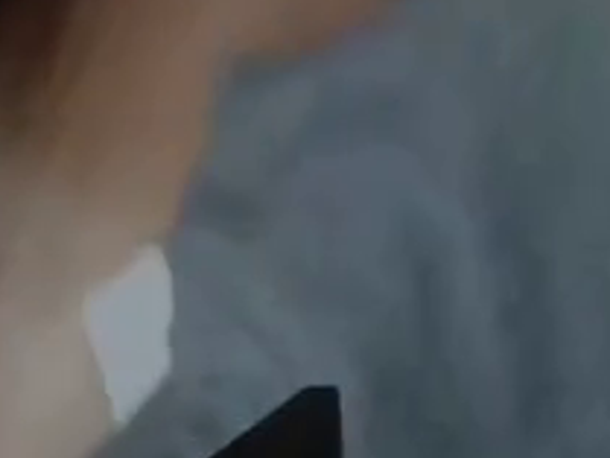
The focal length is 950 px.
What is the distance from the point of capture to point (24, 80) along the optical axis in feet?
0.97

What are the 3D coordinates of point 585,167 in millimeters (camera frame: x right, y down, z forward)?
(56, -12, 184)

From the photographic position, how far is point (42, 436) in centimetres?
27.3

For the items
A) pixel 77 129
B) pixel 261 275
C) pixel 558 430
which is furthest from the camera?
pixel 77 129

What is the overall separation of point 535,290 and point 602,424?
3.0cm

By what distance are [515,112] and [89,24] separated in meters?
0.14

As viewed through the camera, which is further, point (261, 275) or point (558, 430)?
point (261, 275)

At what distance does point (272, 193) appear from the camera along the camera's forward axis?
0.762 ft

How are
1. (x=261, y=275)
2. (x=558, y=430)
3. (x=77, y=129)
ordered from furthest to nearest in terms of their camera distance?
(x=77, y=129) → (x=261, y=275) → (x=558, y=430)

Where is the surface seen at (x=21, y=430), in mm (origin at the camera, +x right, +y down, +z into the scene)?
(-80, 58, 278)

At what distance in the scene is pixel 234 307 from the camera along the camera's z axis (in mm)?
235

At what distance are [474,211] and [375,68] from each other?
0.04m

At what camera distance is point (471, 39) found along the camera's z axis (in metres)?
0.20

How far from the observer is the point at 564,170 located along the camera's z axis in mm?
187

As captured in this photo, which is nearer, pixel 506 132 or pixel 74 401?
pixel 506 132

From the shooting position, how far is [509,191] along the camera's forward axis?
194mm

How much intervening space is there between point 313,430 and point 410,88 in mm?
133

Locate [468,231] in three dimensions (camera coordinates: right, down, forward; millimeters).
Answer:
(35, 1, 199)

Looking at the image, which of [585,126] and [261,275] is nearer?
[585,126]

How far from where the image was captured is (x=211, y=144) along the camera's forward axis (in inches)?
9.70

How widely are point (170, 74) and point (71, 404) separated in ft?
0.31

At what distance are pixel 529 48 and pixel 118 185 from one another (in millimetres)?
123

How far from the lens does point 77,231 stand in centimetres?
27.3
